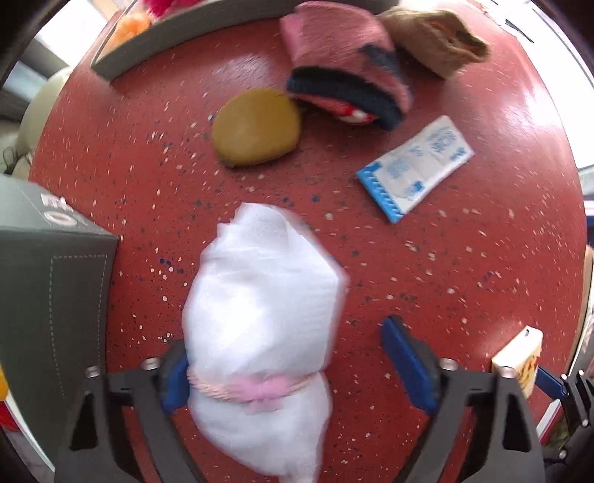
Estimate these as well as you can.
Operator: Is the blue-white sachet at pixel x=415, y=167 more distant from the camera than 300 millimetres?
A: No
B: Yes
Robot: A
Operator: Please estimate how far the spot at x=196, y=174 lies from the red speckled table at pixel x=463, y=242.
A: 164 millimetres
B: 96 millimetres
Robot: A
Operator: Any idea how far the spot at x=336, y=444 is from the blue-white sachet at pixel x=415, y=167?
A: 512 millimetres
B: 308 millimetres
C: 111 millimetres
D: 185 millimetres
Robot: D
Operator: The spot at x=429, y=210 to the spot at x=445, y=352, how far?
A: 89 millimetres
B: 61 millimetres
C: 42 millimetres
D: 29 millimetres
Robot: A
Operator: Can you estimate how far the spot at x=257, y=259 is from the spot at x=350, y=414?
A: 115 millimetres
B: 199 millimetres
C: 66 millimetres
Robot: A
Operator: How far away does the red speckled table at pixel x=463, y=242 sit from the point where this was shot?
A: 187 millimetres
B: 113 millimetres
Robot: B
